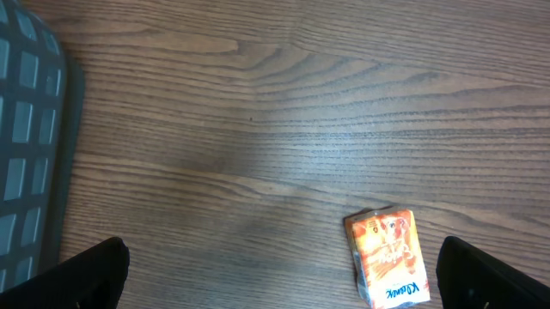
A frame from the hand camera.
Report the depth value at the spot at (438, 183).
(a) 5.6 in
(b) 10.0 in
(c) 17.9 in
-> b
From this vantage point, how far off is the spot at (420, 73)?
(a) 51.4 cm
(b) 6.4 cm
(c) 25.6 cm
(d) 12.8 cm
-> c
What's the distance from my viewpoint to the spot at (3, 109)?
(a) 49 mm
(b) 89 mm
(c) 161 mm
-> c
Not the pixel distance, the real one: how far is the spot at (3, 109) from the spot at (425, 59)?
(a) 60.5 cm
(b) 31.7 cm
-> b
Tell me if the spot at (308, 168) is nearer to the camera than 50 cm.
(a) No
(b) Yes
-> b
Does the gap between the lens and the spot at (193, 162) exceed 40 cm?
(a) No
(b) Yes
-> a
